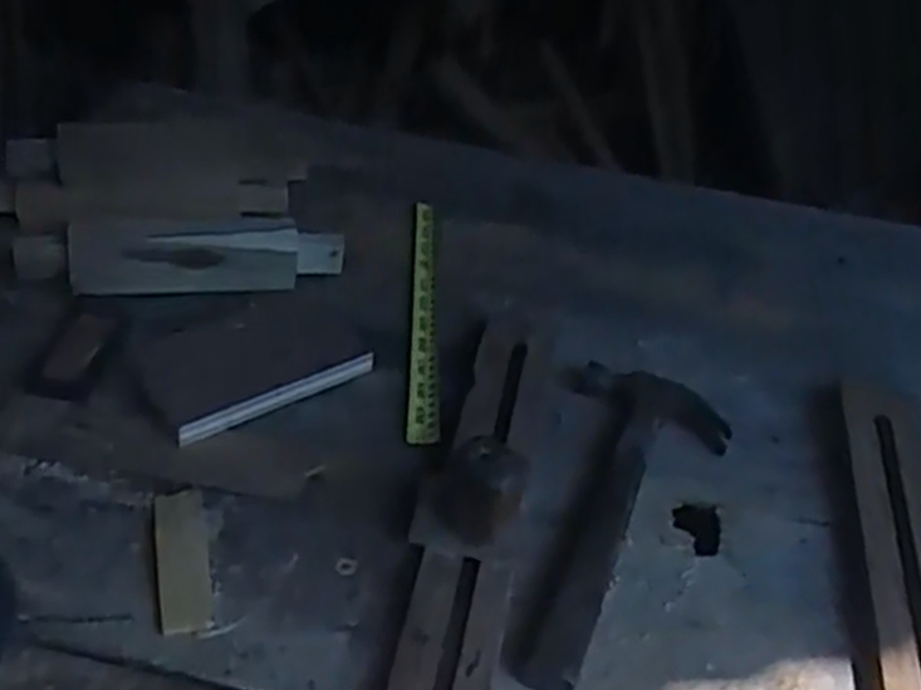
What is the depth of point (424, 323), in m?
0.795
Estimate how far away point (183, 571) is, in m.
0.605
